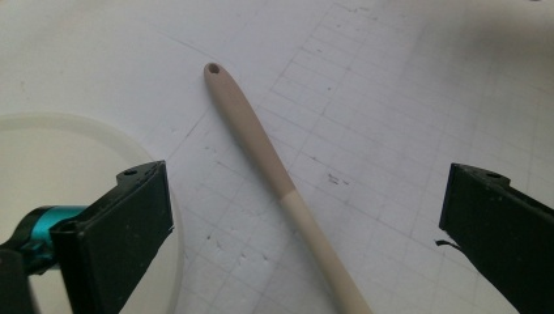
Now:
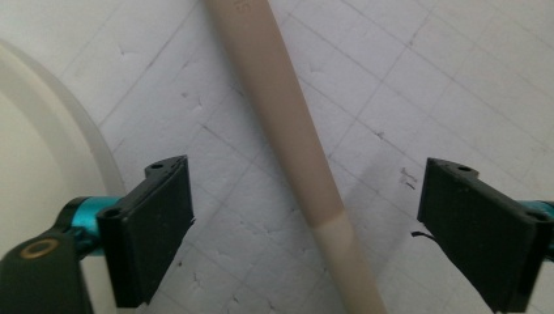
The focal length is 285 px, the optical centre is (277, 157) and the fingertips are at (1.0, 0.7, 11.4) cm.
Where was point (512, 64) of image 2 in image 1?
[377, 118]
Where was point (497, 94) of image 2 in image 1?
[373, 133]
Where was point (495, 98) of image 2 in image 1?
[372, 135]
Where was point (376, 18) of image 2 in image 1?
[304, 104]
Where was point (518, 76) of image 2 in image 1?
[381, 124]
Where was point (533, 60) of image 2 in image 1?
[387, 116]
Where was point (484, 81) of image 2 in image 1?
[364, 128]
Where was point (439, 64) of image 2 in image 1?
[339, 122]
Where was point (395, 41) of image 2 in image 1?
[315, 113]
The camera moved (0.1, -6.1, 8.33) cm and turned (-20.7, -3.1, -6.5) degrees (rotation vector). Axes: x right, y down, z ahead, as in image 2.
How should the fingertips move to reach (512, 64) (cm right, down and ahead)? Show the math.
In image 1: (377, 118)
Lens distortion: small
With the camera's turn undone = (377, 118) rotated by (20.7, 3.1, 6.5) degrees = (419, 15)
Shift in x = 419 - 512 = -93 px
Pixels from centre = 419 - 277 = 142 px
Depth = (focal length × move right - pixels from centre × move ahead) / shift = (285 × 0.1 - 142 × 8.33) / (-93) = (28.5 - 1182.86) / (-93) = -1154.36 / (-93) = 12.4 cm
Right of the camera ≈ 10.4 cm
Down from the camera ≈ -4.1 cm
Offset = (right, down, depth) - fingertips = (10.4, -4.1, 12.4) - (1.0, 0.7, 11.4) = (9.4, -4.8, 1.0) cm
Would the fingertips close on that exact spot? no
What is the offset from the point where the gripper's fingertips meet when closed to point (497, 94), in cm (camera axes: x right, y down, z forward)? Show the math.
In image 1: (373, 133)
Lens distortion: small
With the camera's turn undone = (373, 133) rotated by (20.7, 3.1, 6.5) degrees = (410, 33)
Shift in x = 410 - 497 = -87 px
Pixels from centre = 410 - 277 = 133 px
Depth = (focal length × move right - pixels from centre × move ahead) / shift = (285 × 0.1 - 133 × 8.33) / (-87) = (28.5 - 1107.89) / (-87) = -1079.39 / (-87) = 12.4 cm
Right of the camera = (x - centre x) × depth / focal length = (497 - 277) × 12.4 / 285 = 9.6 cm
Down from the camera = (y - centre y) × depth / focal length = (94 - 157) × 12.4 / 285 = -2.7 cm
Offset = (right, down, depth) - fingertips = (9.6, -2.7, 12.4) - (1.0, 0.7, 11.4) = (8.6, -3.4, 1.0) cm
Would the fingertips close on that exact spot? no
